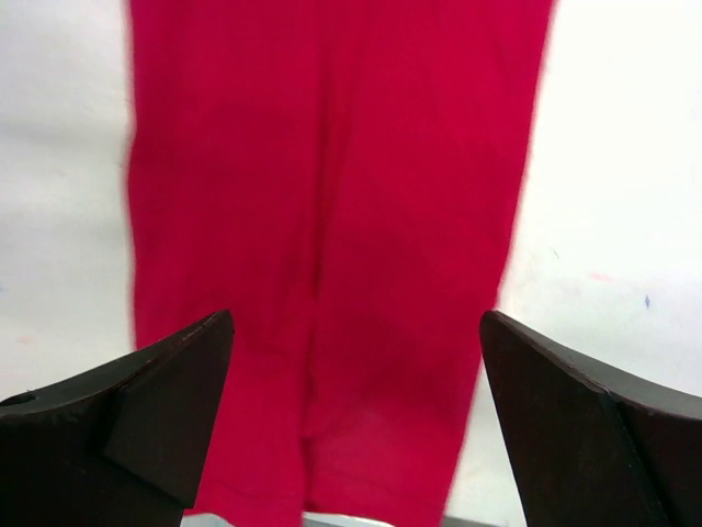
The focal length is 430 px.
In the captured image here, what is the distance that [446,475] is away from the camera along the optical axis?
0.265 metres

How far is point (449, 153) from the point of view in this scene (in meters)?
0.233

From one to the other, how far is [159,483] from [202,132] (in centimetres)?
19.0

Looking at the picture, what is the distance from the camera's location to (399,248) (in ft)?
0.794

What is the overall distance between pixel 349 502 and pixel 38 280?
233mm

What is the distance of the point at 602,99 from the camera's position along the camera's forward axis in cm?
22.7

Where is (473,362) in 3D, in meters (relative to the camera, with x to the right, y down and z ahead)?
(0.067, 0.054, 0.253)

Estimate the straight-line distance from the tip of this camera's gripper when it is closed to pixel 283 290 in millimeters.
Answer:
108

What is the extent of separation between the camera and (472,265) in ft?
0.797

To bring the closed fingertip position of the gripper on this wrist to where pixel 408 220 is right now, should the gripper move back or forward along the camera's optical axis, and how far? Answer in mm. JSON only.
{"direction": "forward", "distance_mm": 90}

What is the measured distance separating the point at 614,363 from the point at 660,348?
28 mm

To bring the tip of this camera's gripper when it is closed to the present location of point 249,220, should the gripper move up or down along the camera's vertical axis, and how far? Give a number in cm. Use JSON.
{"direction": "up", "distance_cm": 4.6}

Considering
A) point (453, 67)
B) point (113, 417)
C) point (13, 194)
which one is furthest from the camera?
point (13, 194)

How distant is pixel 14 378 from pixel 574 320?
13.59 inches

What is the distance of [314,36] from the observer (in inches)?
8.81

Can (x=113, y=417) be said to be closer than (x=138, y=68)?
Yes

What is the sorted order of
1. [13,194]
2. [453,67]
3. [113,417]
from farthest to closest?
1. [13,194]
2. [453,67]
3. [113,417]

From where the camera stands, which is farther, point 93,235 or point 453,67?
point 93,235

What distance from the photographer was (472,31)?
0.222m

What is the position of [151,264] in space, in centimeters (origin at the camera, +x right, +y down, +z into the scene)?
(-12.0, -0.4, 24.8)

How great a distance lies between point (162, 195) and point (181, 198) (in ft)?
0.036

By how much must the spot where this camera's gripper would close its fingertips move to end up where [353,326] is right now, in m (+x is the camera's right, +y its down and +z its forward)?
(-0.002, 0.015, 0.101)

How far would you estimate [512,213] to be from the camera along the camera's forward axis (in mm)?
239

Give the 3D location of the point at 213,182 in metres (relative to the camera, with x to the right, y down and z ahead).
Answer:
(-0.081, -0.049, 0.239)

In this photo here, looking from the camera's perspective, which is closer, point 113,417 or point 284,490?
point 113,417

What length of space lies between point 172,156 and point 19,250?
0.371ft

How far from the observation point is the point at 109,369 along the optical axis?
9.4 centimetres
